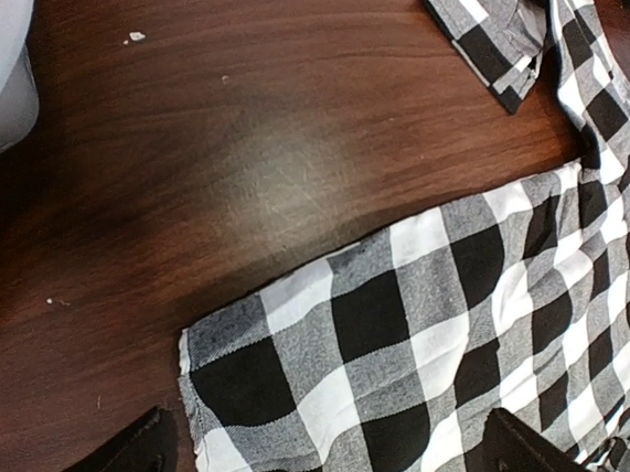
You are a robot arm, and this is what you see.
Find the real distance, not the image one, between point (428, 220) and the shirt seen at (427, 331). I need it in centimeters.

about 6.2 centimetres

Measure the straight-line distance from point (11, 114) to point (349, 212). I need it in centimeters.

about 17.0 centimetres

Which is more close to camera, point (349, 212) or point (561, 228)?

point (349, 212)

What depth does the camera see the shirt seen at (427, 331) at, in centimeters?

about 19.5 centimetres

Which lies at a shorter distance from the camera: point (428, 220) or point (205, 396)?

point (205, 396)

